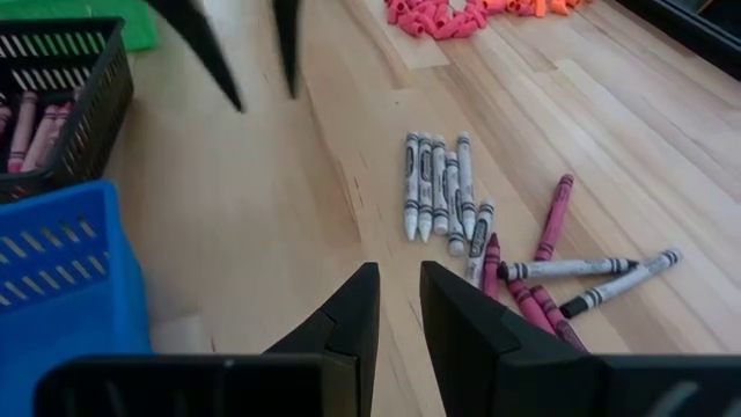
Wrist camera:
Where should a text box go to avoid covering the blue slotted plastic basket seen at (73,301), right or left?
Right.
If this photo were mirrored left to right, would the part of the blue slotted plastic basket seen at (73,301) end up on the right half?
Yes.
